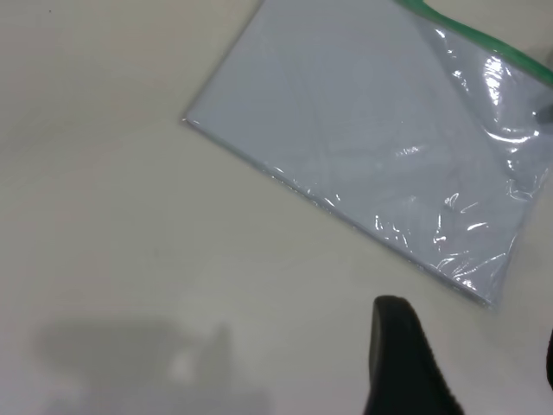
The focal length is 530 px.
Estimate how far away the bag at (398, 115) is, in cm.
50.0
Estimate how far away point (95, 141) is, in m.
0.44
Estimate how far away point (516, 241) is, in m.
0.50
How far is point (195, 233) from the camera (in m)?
0.44
